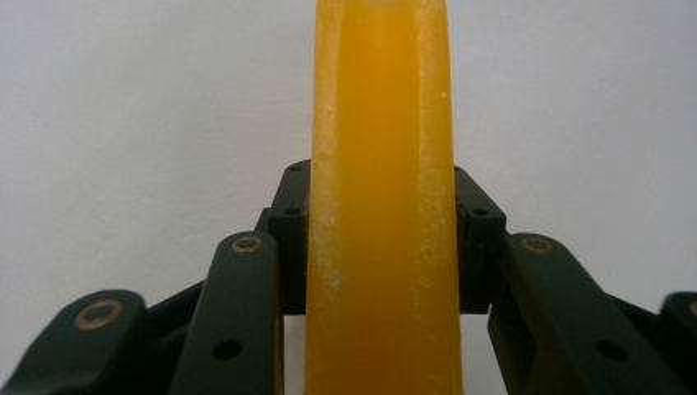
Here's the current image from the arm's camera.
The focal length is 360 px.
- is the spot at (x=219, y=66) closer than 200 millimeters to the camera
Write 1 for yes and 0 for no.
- 1
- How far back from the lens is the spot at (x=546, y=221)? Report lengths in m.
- 0.146 meters
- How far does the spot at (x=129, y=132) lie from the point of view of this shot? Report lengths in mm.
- 140 millimeters
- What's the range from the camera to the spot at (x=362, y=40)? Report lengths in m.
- 0.085 meters
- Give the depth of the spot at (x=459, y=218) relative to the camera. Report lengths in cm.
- 8.4 centimeters
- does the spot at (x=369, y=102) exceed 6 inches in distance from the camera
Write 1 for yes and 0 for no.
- 0
